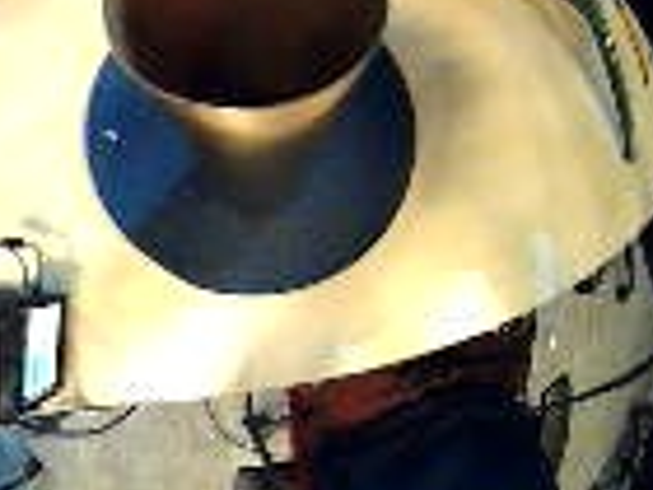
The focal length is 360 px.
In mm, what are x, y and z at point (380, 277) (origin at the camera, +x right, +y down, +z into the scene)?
(54, 31, 390)

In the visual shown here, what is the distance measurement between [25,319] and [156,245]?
0.532 feet

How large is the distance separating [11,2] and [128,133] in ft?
1.162

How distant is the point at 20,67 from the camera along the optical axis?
14.03 inches

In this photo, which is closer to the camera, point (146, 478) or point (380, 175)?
point (380, 175)

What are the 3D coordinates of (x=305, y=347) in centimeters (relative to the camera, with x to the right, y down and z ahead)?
(-1.6, 10.3, 38.5)

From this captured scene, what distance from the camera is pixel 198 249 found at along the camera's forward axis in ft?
1.206

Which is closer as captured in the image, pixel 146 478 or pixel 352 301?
pixel 352 301

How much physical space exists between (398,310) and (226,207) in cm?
20.2

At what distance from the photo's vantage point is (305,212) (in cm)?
37.8

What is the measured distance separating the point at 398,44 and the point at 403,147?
114mm

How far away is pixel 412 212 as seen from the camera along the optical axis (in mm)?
393

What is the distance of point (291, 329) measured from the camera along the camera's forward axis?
38.4 cm

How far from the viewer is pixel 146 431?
121.5 centimetres

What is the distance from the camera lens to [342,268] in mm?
378

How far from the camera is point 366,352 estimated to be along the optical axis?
0.389 metres

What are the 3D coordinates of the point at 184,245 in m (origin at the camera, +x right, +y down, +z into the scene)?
(-0.144, 0.000, 0.366)

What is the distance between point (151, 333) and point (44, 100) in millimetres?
347

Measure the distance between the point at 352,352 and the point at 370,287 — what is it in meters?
0.066

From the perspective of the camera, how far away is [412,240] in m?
0.392

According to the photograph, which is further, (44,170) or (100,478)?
(100,478)
